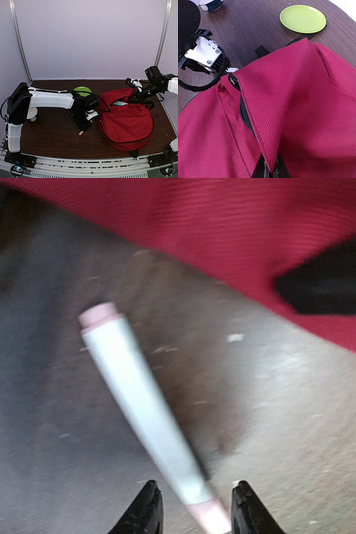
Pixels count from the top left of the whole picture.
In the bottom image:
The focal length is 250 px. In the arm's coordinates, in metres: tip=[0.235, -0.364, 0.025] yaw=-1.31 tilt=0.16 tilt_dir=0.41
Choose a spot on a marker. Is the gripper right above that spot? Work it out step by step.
Marker: at (139, 396)
Spot straight below the gripper: (197, 469)
Gap right in the image ~ -0.022 m
Gap up in the image ~ 0.038 m
Image right, in the arm's axes = (cos(yaw), sin(yaw)) = (cos(-1.31), sin(-1.31)) = (0.258, -0.966)
Image up, in the arm's axes = (-sin(yaw), cos(yaw)) = (0.966, 0.258)
Move = gap right * image right + gap up * image up = -0.022 * (0.258, -0.966) + 0.038 * (0.966, 0.258) = (0.031, 0.031) m
Target = tip + move = (0.235, -0.364) + (0.031, 0.031) = (0.266, -0.333) m
Length of the move = sqrt(0.031**2 + 0.031**2) = 0.044 m
Lined up (within 0.02 m)? 0.044 >= 0.02, so no
